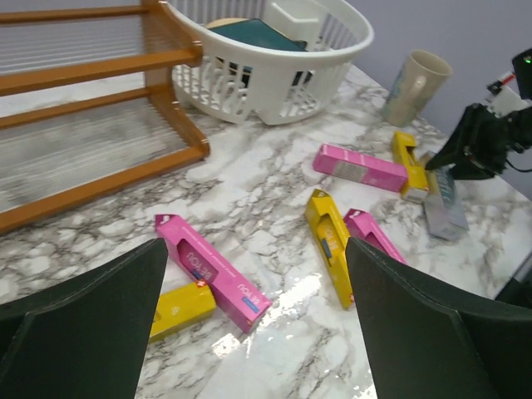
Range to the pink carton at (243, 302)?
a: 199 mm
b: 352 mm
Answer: b
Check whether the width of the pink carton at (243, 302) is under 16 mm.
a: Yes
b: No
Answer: b
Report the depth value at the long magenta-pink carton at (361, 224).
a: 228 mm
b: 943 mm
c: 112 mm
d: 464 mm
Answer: d
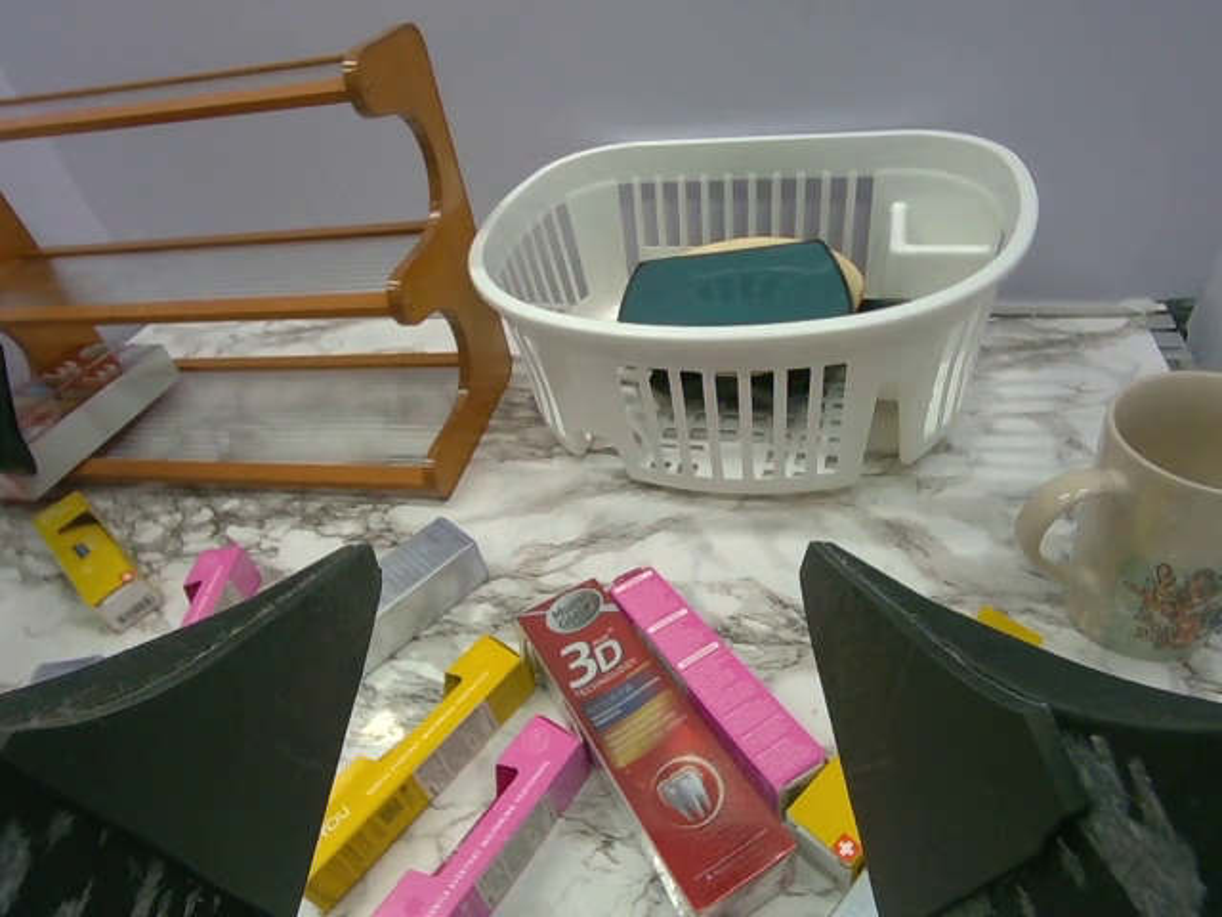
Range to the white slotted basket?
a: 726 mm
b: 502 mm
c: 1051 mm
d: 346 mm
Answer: a
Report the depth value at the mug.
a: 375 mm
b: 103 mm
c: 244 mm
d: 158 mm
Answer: a
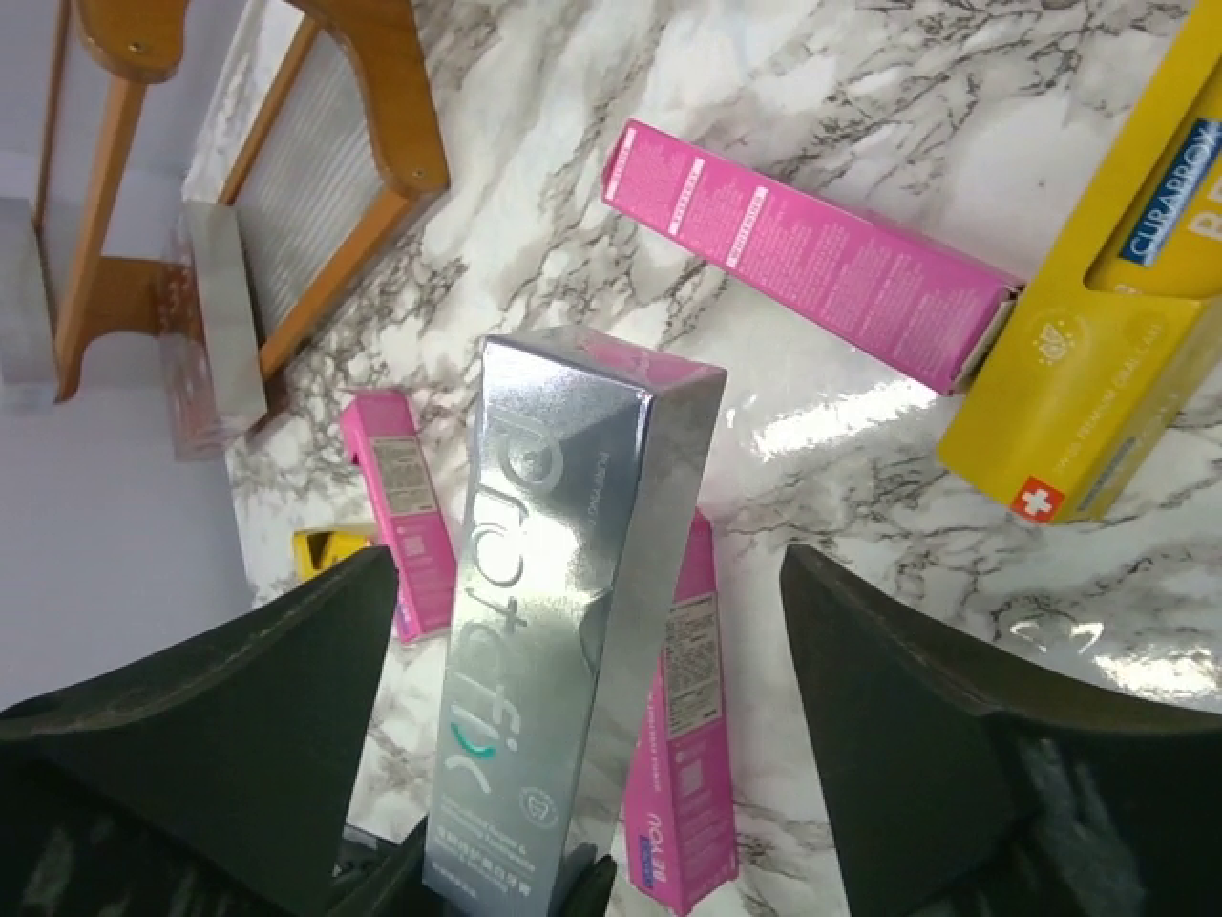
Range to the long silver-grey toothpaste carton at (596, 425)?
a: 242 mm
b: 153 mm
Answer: b
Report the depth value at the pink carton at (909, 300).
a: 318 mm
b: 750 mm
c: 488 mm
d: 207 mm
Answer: d
